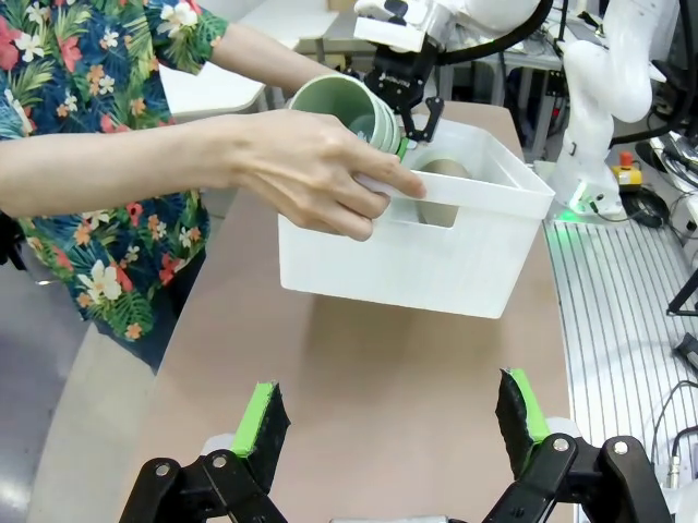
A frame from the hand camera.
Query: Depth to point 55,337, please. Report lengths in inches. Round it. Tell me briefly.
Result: 64 in or so.
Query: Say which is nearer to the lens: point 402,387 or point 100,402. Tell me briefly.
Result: point 402,387
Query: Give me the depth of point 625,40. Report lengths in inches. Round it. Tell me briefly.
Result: Somewhere near 21 in.
